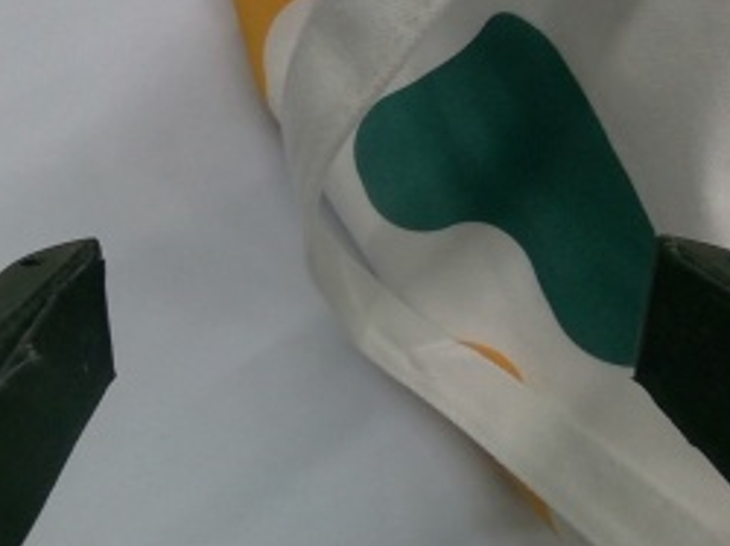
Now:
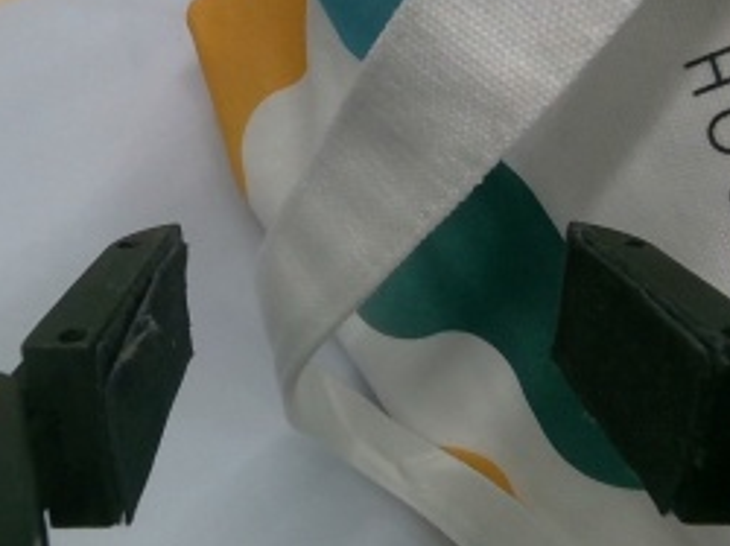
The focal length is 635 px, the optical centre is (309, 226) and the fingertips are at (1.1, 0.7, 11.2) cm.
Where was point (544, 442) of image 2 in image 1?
[557, 330]
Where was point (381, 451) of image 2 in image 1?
[391, 339]
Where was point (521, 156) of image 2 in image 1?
[544, 7]
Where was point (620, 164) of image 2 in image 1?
out of view
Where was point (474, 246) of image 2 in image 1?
[491, 131]
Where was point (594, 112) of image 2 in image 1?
out of view
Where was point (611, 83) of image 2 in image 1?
out of view
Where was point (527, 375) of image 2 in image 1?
[542, 261]
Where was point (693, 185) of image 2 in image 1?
out of view
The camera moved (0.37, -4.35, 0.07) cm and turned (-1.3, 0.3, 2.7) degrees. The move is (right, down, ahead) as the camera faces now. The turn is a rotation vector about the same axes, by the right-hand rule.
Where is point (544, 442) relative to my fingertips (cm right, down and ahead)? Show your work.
In image 1: (557, 330)
Lens distortion: small
Corrected for the turn = (557, 330) rotated by (1.3, -0.3, -2.7) degrees = (557, 303)
Shift in y = 303 - 442 = -139 px
Pixels from centre = 303 - 226 = 77 px
Depth = (focal length * move down - pixels from centre * move ahead) / shift = (635 * (-4.35) - 77 * 0.07) / (-139) = (-2762.25 - 5.39) / (-139) = -2767.64 / (-139) = 19.9 cm
Right of the camera = (x - centre x) * depth / focal length = (544 - 309) * 19.9 / 635 = 7.4 cm
Down from the camera = (y - centre y) * depth / focal length = (442 - 226) * 19.9 / 635 = 6.8 cm
From the fingertips = (right, down, depth) - fingertips = (7.4, 6.8, 19.9) - (1.1, 0.7, 11.2) = (6.3, 6.1, 8.7) cm
If I closed now, would that point be between the fingertips? no
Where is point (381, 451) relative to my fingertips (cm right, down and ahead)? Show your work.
In image 1: (391, 339)
Lens distortion: small
Corrected for the turn = (391, 339) rotated by (1.3, -0.3, -2.7) degrees = (392, 320)
Shift in y = 320 - 451 = -131 px
Pixels from centre = 320 - 226 = 94 px
Depth = (focal length * move down - pixels from centre * move ahead) / shift = (635 * (-4.35) - 94 * 0.07) / (-131) = (-2762.25 - 6.58) / (-131) = -2768.83 / (-131) = 21.1 cm
Right of the camera = (x - centre x) * depth / focal length = (381 - 309) * 21.1 / 635 = 2.4 cm
Down from the camera = (y - centre y) * depth / focal length = (451 - 226) * 21.1 / 635 = 7.5 cm
From the fingertips = (right, down, depth) - fingertips = (2.4, 7.5, 21.1) - (1.1, 0.7, 11.2) = (1.3, 6.8, 9.9) cm
If I closed now, would that point be between the fingertips? no
